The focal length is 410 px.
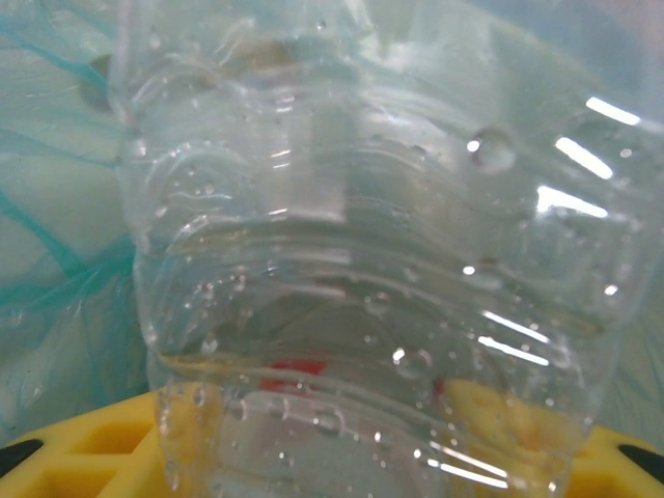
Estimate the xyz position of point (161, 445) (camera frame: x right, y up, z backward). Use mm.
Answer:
(-26, -31, -64)

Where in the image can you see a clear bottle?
[353, 270]

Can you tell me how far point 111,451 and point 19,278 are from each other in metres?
0.13

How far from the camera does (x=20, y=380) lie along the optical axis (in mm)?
167

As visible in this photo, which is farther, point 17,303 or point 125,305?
point 125,305

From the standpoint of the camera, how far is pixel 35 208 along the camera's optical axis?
164 millimetres

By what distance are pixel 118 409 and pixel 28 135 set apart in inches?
5.00

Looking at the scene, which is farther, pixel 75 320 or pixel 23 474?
pixel 75 320

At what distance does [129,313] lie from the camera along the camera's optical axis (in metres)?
0.21

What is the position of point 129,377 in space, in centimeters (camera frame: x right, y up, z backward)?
(-10.0, -6.3, -20.6)

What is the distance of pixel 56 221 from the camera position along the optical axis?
17.4cm

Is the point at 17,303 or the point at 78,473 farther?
the point at 17,303

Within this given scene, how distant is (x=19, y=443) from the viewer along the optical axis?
0.207 feet

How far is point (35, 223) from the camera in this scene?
0.550 ft

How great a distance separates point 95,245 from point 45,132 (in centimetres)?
5.8

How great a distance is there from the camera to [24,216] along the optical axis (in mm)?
163

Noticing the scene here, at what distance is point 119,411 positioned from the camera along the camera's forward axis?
7.4 centimetres
